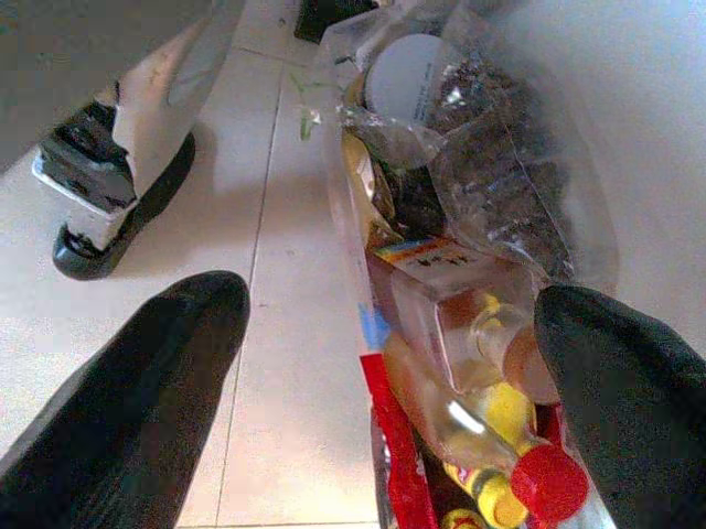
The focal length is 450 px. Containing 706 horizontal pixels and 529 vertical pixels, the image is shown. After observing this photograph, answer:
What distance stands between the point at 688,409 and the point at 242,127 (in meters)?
0.535

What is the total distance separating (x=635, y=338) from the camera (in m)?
0.074

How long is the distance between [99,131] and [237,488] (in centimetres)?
52.3

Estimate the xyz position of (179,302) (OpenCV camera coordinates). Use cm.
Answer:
(-3.0, 0.7, 7.7)

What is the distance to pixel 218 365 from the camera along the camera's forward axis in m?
0.086

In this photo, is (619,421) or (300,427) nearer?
(619,421)

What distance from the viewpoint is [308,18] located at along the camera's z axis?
20.57 inches

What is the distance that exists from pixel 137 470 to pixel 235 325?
39 mm

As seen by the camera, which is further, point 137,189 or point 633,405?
point 137,189

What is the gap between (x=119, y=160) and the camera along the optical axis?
26.8cm

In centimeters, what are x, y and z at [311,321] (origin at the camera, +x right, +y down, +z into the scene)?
(-5.5, 8.2, 59.4)

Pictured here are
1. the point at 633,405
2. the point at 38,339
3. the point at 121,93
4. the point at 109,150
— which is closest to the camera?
the point at 633,405

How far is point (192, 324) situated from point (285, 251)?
0.507 metres

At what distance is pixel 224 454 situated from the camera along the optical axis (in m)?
0.593

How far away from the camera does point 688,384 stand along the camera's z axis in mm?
63

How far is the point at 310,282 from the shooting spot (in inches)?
23.22

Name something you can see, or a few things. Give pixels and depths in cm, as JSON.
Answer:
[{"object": "tiled floor", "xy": [276, 276], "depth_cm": 57.7}]

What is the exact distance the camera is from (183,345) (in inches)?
2.74
